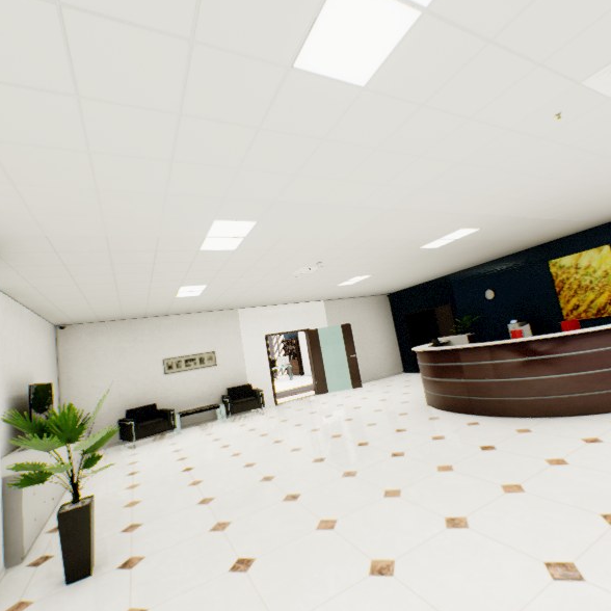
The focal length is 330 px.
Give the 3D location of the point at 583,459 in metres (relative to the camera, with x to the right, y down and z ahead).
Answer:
(2.73, 1.51, 3.25)

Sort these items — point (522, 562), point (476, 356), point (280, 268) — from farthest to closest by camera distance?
point (280, 268) > point (476, 356) > point (522, 562)

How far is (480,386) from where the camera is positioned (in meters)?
5.26

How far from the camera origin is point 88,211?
293 centimetres

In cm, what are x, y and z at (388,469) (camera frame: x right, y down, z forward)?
(96, 188, 388)

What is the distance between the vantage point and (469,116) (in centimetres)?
242

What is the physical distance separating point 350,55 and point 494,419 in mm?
5176

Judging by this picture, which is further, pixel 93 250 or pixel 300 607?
pixel 93 250

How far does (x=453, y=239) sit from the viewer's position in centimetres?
600

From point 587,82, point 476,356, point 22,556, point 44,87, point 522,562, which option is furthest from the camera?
point 476,356

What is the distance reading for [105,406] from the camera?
8.17m

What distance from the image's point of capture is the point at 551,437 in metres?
3.93

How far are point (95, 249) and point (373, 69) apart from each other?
3.47 metres

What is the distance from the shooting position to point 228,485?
167 inches

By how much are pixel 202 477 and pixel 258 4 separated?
5126 millimetres

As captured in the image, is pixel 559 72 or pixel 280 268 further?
pixel 280 268

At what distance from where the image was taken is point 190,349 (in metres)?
9.26

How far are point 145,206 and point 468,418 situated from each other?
5359mm

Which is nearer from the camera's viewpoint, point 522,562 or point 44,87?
point 44,87

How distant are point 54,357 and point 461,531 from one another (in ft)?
28.0

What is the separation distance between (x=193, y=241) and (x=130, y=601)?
3278 mm

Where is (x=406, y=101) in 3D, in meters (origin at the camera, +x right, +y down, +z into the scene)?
(0.67, -1.36, 2.15)

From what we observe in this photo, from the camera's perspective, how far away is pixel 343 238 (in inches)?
192
